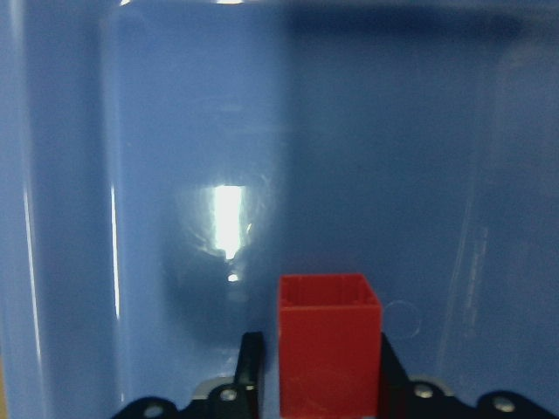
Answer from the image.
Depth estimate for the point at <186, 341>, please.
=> 6.3 inches
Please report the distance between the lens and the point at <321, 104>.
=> 5.7 inches
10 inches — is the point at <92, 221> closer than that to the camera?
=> yes
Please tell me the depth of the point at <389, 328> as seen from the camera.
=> 6.4 inches
